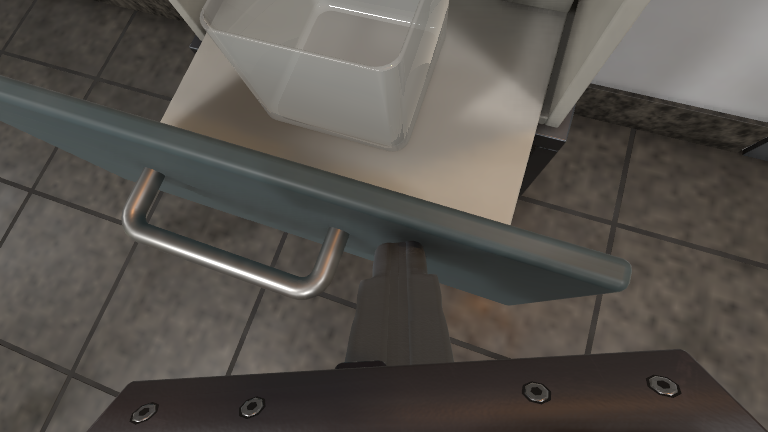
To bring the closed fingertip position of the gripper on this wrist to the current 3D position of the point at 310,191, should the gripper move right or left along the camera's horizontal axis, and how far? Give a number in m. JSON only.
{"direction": "left", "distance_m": 0.035}

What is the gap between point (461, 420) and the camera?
0.200 feet

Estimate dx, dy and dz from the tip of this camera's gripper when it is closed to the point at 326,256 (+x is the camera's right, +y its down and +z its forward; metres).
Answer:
(-0.037, 0.001, 0.033)

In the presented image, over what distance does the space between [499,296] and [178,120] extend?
31.1cm

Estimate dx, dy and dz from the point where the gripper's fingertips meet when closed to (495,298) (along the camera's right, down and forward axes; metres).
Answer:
(0.071, 0.038, 0.101)

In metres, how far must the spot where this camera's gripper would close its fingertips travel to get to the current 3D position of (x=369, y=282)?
0.04

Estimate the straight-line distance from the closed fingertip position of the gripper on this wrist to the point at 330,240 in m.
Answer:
0.05

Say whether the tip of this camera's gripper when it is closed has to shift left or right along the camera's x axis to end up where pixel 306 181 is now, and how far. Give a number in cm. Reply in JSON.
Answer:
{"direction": "left", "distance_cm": 3.7}

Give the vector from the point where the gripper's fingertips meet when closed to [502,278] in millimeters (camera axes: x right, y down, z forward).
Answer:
(48, 9, 12)

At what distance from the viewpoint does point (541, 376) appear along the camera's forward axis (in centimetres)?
6.7

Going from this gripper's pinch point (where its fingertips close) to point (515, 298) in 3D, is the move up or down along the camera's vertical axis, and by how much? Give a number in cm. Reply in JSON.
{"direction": "down", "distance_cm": 3.0}

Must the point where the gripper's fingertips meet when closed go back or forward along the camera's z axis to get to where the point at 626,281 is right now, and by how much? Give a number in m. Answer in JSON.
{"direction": "back", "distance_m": 0.039}

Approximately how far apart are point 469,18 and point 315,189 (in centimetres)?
27.8

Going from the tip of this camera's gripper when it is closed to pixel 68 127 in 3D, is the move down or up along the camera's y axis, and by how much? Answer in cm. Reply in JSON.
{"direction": "up", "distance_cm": 6.2}

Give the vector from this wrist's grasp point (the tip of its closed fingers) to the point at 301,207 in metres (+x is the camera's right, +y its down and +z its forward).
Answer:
(-0.045, -0.024, 0.011)

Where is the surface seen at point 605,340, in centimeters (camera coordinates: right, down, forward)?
(40.0, 22.5, 67.7)

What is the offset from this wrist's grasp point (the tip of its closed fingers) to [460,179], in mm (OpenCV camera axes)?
(54, -49, 137)

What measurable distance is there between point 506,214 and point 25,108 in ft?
0.94

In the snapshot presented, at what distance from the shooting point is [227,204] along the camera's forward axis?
0.26m

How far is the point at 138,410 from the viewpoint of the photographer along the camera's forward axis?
0.07 meters
